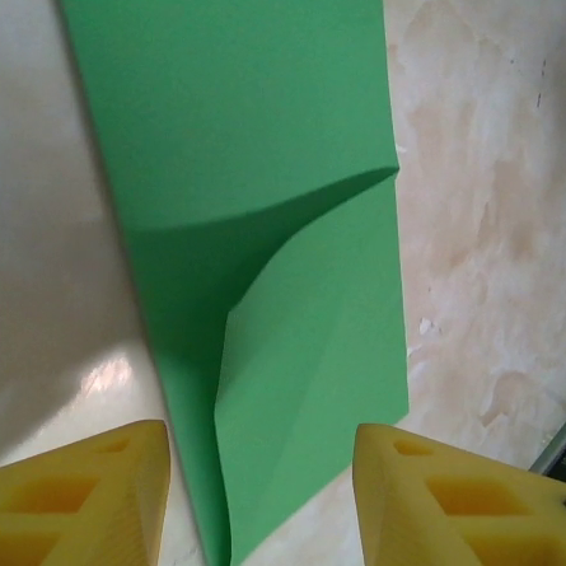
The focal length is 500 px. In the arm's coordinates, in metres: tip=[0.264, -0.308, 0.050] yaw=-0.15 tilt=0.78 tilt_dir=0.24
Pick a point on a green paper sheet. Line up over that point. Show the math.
Green paper sheet: pixel (233, 70)
Spot straight below the gripper: (163, 389)
Offset right in the image ≈ 0.020 m
Offset up in the image ≈ 0.075 m
Image right, in the arm's axes = (cos(yaw), sin(yaw)) = (cos(-0.15), sin(-0.15)) = (0.989, -0.149)
Image up, in the arm's axes = (-sin(yaw), cos(yaw)) = (0.149, 0.989)
Move = offset right × image right + offset up × image up = 0.020 × (0.989, -0.149) + 0.075 × (0.149, 0.989) = (0.031, 0.071) m
Goal = tip + move = (0.264, -0.308) + (0.031, 0.071) = (0.295, -0.237) m
Length of the move = √(0.031² + 0.071²) = 0.077 m
Lined up already (within 0.02 m)? 0.077 ≥ 0.02, so no
